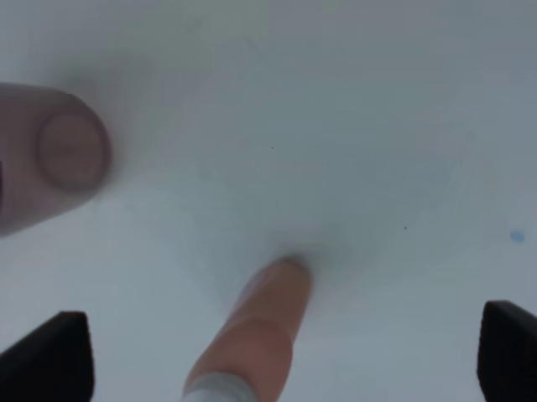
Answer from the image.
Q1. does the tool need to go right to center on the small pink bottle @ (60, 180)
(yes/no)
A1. no

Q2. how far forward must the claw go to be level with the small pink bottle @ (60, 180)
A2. 4.8 inches

